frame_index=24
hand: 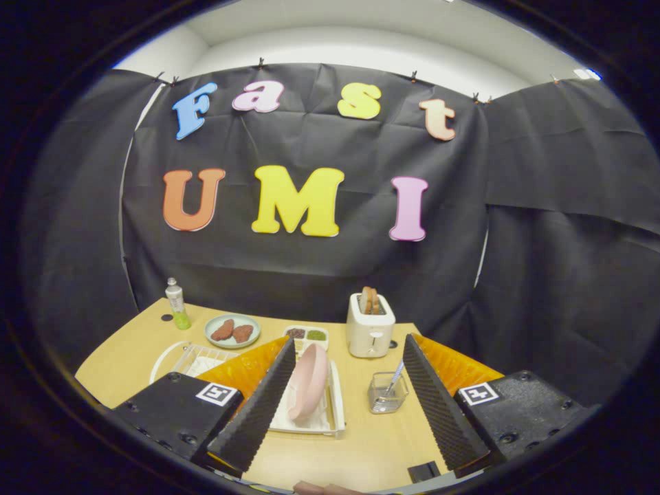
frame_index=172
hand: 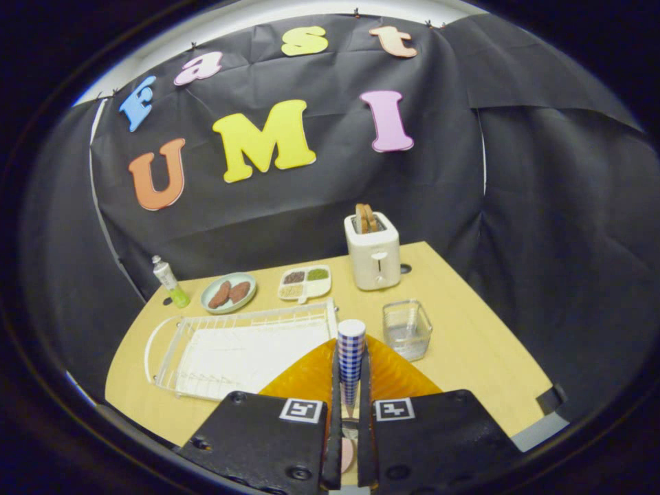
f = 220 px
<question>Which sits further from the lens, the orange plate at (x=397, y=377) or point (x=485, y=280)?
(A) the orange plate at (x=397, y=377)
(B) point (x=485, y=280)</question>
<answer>B</answer>
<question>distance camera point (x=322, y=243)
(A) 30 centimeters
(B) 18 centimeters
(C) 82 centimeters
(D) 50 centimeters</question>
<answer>C</answer>
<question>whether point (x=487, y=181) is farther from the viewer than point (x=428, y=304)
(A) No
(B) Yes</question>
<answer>B</answer>
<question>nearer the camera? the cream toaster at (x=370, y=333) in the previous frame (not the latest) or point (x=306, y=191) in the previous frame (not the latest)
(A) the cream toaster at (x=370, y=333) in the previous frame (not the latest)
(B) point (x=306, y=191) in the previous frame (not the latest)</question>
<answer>A</answer>
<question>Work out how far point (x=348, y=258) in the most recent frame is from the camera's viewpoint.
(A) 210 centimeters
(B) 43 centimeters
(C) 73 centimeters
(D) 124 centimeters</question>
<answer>C</answer>
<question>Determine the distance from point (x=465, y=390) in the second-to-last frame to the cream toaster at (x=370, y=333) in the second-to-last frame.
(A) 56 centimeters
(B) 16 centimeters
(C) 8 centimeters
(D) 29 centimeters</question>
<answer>A</answer>
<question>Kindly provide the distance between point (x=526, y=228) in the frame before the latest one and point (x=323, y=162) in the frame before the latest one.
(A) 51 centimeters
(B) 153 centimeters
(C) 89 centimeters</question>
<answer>C</answer>
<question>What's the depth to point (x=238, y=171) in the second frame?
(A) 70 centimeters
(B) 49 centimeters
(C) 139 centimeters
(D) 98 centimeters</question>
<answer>A</answer>
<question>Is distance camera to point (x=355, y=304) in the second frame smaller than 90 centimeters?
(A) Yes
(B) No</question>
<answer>A</answer>
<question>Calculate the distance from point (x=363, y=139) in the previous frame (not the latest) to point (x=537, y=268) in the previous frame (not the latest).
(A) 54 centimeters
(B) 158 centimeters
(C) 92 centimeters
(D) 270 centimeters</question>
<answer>C</answer>
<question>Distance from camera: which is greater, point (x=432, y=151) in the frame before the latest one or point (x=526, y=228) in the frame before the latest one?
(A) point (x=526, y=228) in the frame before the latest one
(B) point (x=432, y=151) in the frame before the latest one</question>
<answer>B</answer>
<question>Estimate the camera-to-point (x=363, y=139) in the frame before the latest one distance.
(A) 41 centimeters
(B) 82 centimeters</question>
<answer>B</answer>
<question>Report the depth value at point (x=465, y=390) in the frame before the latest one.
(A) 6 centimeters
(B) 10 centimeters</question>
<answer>A</answer>
